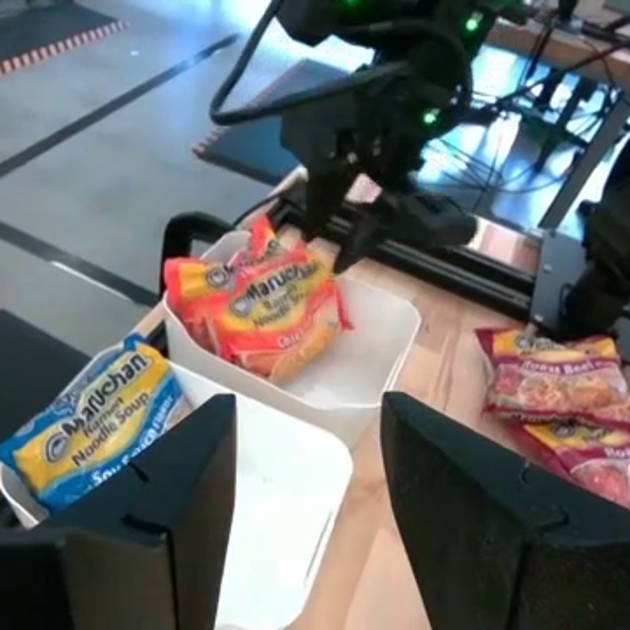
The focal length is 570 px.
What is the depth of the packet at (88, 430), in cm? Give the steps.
Physical span ~ 12.4 cm
Edges: (27, 484), (167, 363)
Span in pixels = sqrt((167 - 27)**2 + (484 - 363)**2) = 185 px
Distance = focal length * physical span / span in pixels = 570 * 12.4 / 185 = 38.2 cm
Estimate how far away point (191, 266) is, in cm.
46.4
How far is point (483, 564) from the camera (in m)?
0.068
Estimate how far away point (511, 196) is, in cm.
240.2
